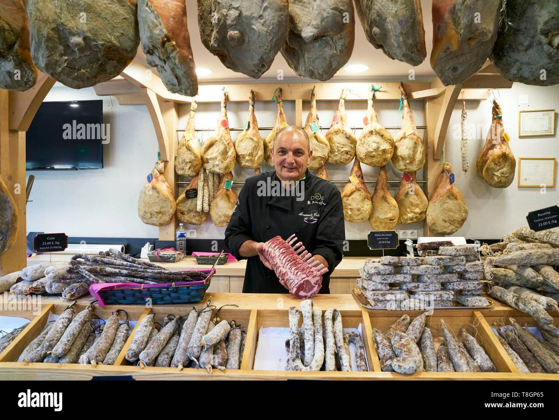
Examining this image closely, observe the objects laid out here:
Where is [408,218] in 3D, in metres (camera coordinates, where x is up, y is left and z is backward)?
(-0.12, -1.82, -5.04)

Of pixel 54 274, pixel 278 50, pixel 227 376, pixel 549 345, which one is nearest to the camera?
pixel 278 50

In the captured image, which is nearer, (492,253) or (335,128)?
(492,253)

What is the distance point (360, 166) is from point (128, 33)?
4.44 meters

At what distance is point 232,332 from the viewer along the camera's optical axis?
2042 millimetres

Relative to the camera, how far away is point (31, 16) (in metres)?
1.01

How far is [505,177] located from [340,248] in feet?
10.8

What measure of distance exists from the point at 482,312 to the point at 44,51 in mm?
2406

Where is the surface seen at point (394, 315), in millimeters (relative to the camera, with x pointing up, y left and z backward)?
(-627, -686, -2126)

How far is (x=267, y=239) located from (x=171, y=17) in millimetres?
2279

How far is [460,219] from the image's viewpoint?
484 centimetres

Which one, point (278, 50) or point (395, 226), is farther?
point (395, 226)

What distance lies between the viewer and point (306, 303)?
211 centimetres

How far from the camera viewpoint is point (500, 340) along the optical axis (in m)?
1.95

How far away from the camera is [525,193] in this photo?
525 centimetres

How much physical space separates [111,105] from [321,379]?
542 cm

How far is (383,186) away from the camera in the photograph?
5104 millimetres

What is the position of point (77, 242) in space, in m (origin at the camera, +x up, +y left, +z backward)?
(-0.52, 3.20, -5.65)

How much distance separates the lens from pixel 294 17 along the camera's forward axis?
3.51 ft

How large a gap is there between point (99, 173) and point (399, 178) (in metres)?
4.68

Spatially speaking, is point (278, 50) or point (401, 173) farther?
point (401, 173)

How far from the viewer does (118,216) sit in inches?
224

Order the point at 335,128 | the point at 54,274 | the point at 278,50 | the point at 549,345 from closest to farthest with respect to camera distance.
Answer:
the point at 278,50, the point at 549,345, the point at 54,274, the point at 335,128
